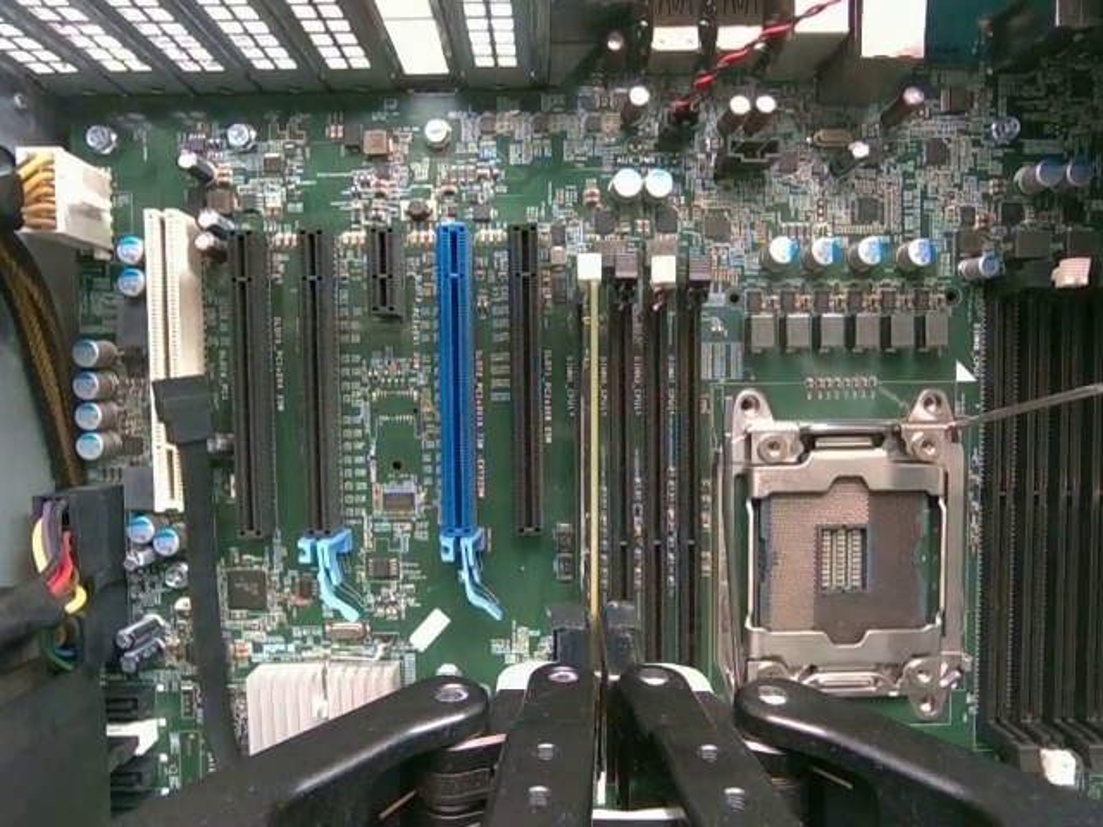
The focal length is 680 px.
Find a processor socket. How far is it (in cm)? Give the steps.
Location: (845, 512)
Edge pixels: (729, 554), (962, 554)
Size in the image = 962 − 729 = 233 px
True size ≈ 7.2 cm
Distance from the camera = focal length × true size / size in the image = 680 × 7.2 / 233 = 21.0 cm
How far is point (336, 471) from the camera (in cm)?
20.5
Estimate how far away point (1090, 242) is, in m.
0.204
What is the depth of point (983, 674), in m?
0.209
